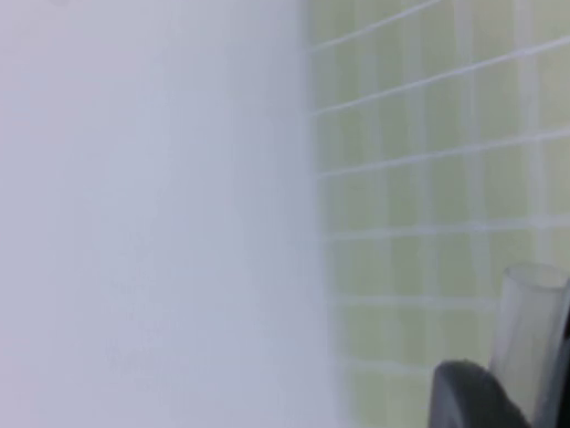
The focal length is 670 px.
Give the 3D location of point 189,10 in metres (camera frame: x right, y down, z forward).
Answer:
(-0.065, -0.139, 0.465)

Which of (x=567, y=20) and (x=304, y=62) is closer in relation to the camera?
(x=567, y=20)

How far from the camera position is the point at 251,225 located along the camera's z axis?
0.48 m

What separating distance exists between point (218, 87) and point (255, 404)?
221 millimetres

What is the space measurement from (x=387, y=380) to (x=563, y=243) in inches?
6.39

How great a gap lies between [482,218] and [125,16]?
26.3cm

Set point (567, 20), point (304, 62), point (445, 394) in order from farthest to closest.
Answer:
point (304, 62)
point (567, 20)
point (445, 394)

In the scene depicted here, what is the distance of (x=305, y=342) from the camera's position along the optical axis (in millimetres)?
487

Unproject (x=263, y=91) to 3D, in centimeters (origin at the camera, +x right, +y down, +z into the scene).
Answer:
(-1.6, -8.9, 49.4)

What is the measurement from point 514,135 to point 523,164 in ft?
0.06

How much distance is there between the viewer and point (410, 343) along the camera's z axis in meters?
0.47

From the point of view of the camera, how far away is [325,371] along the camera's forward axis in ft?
1.61

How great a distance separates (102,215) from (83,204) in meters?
0.01

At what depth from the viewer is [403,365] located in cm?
47.6

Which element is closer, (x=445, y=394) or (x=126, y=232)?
(x=445, y=394)

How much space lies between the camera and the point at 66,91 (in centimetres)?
41.4

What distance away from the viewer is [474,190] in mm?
437

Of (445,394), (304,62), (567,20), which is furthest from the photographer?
(304,62)

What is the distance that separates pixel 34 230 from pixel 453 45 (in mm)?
284

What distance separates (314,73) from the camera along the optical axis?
522mm

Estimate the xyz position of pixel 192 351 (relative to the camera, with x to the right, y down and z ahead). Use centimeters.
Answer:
(-6.1, 9.0, 43.6)

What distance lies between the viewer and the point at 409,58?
47.1 cm
